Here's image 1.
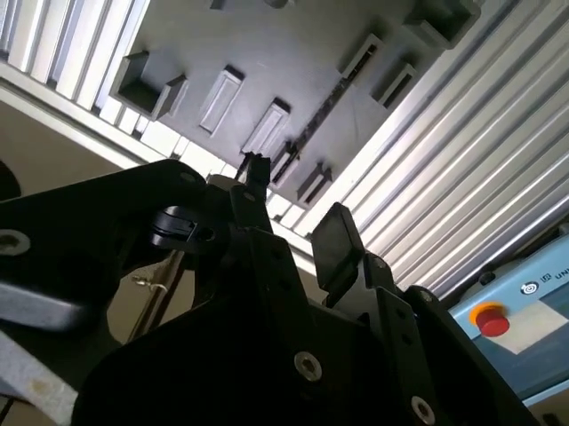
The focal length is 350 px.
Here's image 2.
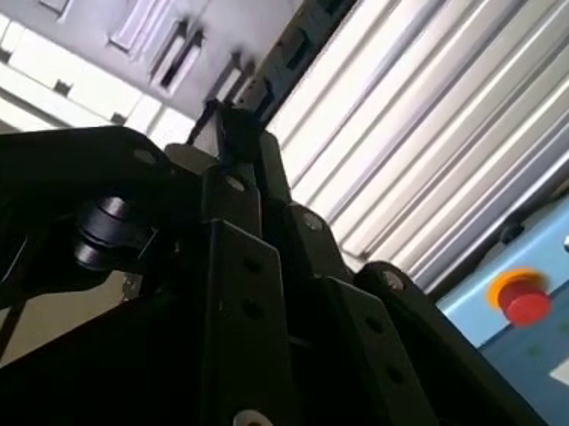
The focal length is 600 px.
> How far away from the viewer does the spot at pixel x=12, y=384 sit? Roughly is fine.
6 cm
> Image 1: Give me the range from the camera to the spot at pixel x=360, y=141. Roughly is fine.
32 cm
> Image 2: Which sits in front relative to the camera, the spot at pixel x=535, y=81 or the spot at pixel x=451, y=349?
the spot at pixel x=451, y=349
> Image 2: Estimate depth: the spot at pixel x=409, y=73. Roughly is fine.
37 cm
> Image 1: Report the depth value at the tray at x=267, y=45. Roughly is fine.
28 cm
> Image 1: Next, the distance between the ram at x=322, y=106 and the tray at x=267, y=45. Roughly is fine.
7 cm
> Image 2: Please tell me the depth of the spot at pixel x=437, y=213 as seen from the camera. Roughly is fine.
43 cm
